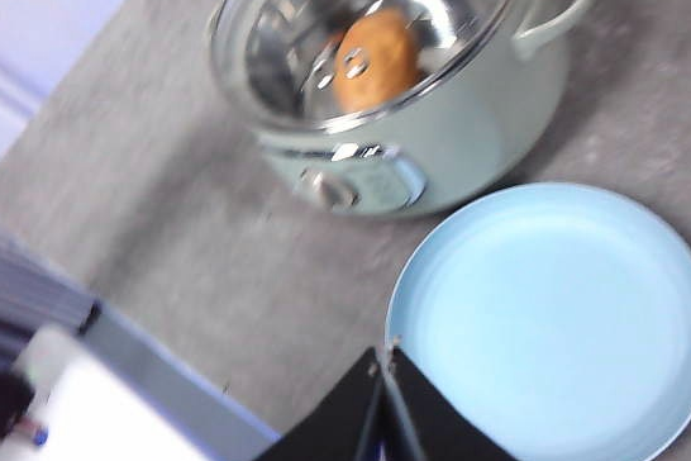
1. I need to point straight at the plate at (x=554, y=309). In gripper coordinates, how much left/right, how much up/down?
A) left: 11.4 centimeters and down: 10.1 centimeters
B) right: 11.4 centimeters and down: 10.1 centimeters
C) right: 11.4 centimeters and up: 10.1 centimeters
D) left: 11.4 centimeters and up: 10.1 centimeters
B
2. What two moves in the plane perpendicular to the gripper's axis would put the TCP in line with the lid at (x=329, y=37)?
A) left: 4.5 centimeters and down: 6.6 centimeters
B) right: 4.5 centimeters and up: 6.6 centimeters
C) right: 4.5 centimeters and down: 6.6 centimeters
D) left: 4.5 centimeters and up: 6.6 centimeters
D
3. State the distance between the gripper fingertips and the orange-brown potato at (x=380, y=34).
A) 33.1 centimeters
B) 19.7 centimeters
A
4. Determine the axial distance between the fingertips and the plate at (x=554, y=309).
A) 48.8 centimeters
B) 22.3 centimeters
B
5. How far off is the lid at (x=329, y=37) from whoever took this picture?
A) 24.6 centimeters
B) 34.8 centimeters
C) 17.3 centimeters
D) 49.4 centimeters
D
